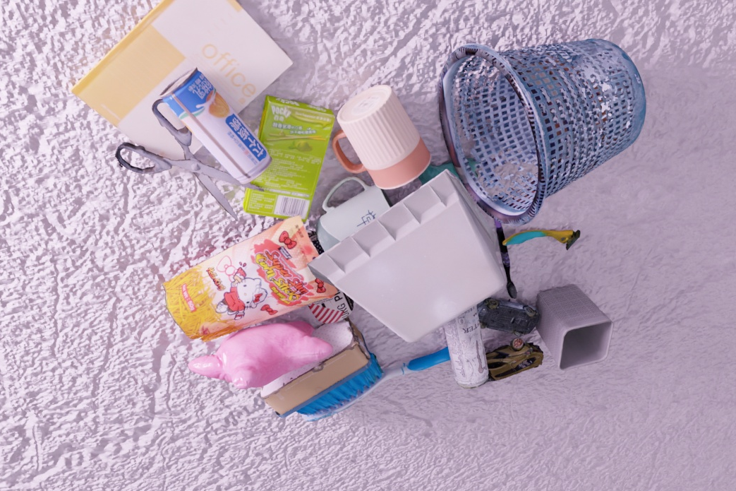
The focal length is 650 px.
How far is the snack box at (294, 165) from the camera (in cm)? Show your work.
Endpoints: (301, 102), (277, 218)
Physical size ≈ 15.2 cm
Size in pixels = sqrt((301 - 277)^2 + (218 - 102)^2) = 118 px
Depth = focal length * physical size / size in pixels = 650 * 15.2 / 118 = 83.7 cm
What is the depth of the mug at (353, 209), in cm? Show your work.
Endpoints: (317, 237), (383, 192)
Physical size ≈ 10.9 cm
Size in pixels = sqrt((383 - 317)^2 + (237 - 192)^2) = 80 px
Depth = focal length * physical size / size in pixels = 650 * 10.9 / 80 = 88.6 cm
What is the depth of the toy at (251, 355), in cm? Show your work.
Endpoints: (193, 372), (308, 323)
Physical size ≈ 17.7 cm
Size in pixels = sqrt((308 - 193)^2 + (372 - 323)^2) = 125 px
Depth = focal length * physical size / size in pixels = 650 * 17.7 / 125 = 92.0 cm
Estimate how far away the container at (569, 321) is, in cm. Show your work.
Endpoints: (571, 284), (571, 367)
Physical size ≈ 13.9 cm
Size in pixels = 367 - 284 = 83 px
Depth = focal length * physical size / size in pixels = 650 * 13.9 / 83 = 108.9 cm
